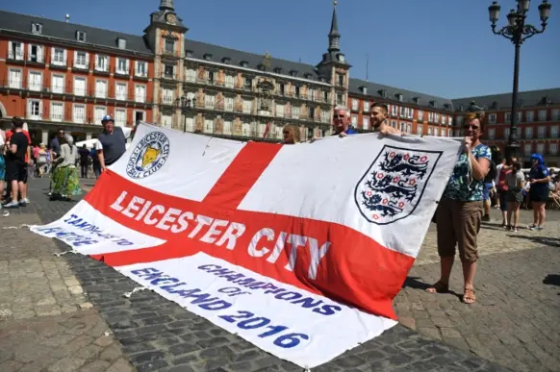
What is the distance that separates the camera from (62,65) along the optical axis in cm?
4130

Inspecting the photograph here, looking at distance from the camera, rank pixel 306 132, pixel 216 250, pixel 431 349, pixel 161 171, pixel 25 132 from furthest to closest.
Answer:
pixel 306 132 → pixel 25 132 → pixel 161 171 → pixel 216 250 → pixel 431 349

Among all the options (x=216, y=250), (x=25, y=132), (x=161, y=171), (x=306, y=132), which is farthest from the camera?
(x=306, y=132)

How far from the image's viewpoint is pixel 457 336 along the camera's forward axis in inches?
112

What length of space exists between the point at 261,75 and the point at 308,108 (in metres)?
8.35

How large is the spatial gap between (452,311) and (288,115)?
53996 mm

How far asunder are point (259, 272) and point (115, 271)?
1360mm

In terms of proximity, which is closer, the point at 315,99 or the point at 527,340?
the point at 527,340

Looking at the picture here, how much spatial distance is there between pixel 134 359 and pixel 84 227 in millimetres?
3879

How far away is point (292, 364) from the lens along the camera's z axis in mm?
2285

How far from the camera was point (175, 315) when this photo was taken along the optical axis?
2904 millimetres

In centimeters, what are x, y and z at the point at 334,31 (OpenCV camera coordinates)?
(834, -2380, 6325)

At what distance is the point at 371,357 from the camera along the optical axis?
2442mm

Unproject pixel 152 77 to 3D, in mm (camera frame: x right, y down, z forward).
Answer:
(-14326, -12221, 46150)

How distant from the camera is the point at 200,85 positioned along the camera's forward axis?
49664 mm

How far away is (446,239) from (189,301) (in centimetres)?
242

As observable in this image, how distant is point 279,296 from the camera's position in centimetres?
324

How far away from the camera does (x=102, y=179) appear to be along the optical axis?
6.49 m

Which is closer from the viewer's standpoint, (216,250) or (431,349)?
(431,349)

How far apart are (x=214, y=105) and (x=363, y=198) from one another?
49152 millimetres

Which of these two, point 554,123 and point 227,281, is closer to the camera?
point 227,281

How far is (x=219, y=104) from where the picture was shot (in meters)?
51.2

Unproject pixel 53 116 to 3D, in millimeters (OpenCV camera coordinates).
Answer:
(-22684, -6940, 41077)
